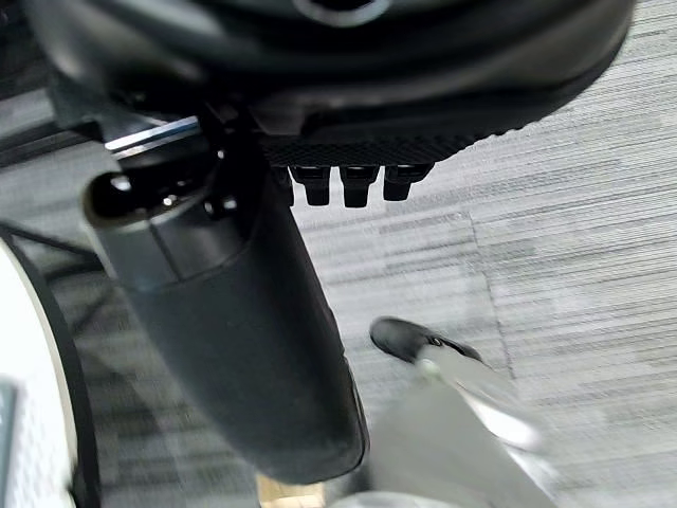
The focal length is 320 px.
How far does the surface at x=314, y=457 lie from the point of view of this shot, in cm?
roughly 7.9 centimeters

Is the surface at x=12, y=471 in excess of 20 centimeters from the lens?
yes

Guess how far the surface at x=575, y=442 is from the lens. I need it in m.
roughly 0.538 meters

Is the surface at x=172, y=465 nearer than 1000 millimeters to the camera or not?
yes

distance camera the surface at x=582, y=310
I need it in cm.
roughly 56.9 centimeters

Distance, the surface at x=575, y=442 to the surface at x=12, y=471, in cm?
roughly 75.0 centimeters

